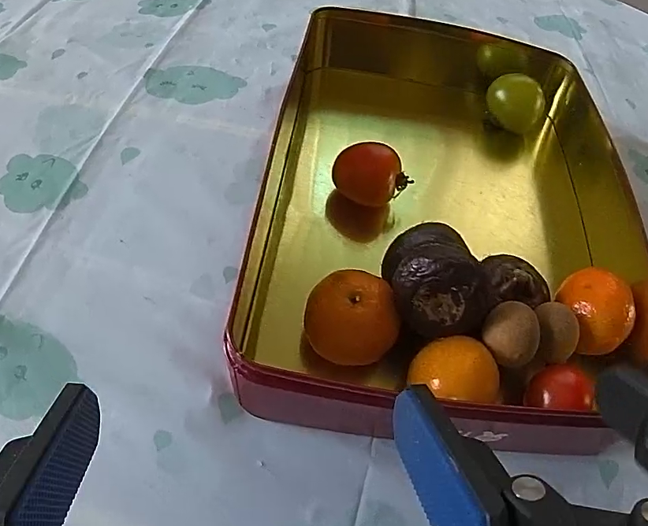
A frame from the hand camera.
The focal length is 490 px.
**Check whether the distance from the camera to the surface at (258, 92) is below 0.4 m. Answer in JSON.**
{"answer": true}

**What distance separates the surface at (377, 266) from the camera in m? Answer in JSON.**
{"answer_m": 0.221}

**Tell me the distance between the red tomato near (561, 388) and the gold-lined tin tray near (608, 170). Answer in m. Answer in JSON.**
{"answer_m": 0.123}

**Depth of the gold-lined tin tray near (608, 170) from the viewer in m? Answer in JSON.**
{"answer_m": 0.220}

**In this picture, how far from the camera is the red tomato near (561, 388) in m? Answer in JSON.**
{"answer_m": 0.168}

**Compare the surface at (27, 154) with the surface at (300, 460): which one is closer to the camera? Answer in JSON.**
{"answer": "surface at (300, 460)"}

